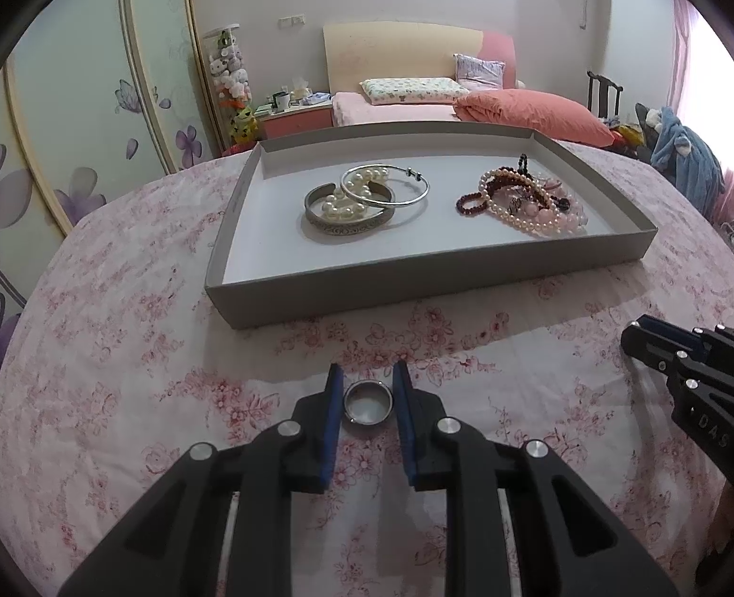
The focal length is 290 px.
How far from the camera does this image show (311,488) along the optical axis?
0.201 ft

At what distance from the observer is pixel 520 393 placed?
0.385ft

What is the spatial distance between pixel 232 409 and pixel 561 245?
192 millimetres

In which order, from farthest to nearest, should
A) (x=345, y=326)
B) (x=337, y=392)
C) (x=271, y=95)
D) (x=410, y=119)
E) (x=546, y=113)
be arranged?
1. (x=271, y=95)
2. (x=410, y=119)
3. (x=546, y=113)
4. (x=345, y=326)
5. (x=337, y=392)

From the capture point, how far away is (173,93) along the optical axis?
104.6 centimetres

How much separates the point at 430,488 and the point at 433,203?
0.644 feet

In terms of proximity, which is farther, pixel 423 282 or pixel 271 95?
pixel 271 95

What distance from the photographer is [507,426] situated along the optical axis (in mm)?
108

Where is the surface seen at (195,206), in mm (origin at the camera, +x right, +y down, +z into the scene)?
(-174, -94, 248)

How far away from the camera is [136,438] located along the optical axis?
10.5 cm

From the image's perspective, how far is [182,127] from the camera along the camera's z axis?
1.211 m

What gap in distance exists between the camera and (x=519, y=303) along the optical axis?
0.150m

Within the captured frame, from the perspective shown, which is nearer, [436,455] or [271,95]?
[436,455]

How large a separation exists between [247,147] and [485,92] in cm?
147.5

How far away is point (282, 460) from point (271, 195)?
0.745ft

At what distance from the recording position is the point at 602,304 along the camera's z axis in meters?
0.145

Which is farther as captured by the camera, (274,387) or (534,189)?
(534,189)

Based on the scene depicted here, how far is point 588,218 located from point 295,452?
28.2 cm

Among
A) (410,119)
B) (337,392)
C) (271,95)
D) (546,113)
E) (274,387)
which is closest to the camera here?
(337,392)

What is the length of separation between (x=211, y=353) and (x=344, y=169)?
0.203m

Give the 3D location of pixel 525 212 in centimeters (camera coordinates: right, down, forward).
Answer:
(12.4, -6.8, 19.7)

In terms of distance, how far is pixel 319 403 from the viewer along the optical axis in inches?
3.50

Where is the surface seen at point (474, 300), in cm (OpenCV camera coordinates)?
(5.9, 0.1, 15.4)
